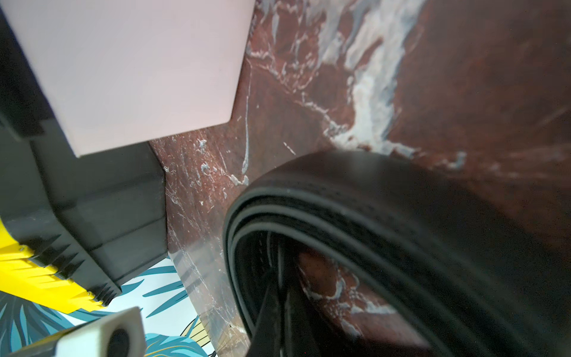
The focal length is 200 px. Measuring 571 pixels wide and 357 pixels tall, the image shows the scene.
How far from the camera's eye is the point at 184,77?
0.082 metres

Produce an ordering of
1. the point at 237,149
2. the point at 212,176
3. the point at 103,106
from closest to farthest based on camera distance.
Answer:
the point at 103,106 < the point at 237,149 < the point at 212,176

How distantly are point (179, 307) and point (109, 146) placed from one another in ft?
1.920

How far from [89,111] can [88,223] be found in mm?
236

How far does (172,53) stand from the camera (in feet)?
0.237

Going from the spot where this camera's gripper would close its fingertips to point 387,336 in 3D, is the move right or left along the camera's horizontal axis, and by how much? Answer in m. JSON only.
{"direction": "right", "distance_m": 0.047}

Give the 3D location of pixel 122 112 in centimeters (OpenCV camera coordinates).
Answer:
(-5.9, -2.2, 7.5)

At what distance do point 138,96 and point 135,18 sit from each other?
0.081 feet

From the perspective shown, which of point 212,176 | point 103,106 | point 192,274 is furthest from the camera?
point 192,274

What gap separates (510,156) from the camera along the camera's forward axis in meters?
0.046

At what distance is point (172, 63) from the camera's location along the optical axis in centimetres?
7.5

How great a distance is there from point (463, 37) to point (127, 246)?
1.413ft

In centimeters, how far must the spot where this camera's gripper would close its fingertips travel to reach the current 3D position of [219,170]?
9.2

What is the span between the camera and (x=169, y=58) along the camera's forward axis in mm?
73

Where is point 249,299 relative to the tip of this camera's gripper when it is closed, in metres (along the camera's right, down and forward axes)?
(-0.018, 0.012, 0.015)

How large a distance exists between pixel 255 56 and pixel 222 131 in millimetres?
55

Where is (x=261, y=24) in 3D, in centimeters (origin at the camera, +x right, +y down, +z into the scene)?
(-0.8, -5.9, 8.4)

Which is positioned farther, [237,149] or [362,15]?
[237,149]

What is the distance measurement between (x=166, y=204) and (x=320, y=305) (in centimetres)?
29.7

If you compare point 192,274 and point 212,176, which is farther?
point 192,274

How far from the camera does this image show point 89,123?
0.229 ft

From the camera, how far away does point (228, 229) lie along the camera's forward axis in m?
0.095

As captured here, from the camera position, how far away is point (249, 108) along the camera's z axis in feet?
0.347

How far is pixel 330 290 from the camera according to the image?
0.106m

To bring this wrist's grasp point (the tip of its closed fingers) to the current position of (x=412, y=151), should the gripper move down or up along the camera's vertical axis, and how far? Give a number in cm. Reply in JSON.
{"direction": "up", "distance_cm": 5.7}

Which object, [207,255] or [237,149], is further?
[207,255]

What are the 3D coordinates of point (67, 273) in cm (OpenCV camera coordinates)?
(-25.7, 11.0, 24.2)
